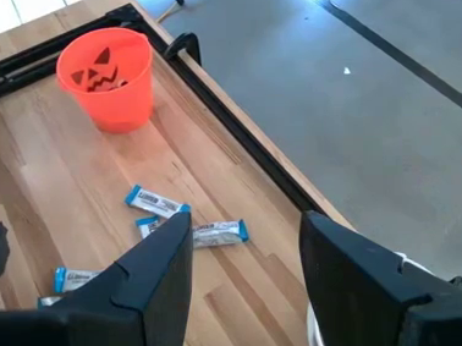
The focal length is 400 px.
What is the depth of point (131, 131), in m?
0.67
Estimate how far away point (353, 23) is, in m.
2.13
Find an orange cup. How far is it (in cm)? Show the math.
Pixel: (104, 61)
Edges: (104, 28), (104, 130)
Apparent size = 130 - 28 = 102 px
Real size ≈ 16.8 cm
Distance from the camera = focal length · real size / apparent size = 400 · 16.8 / 102 = 65.9 cm
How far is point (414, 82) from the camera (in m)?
1.88
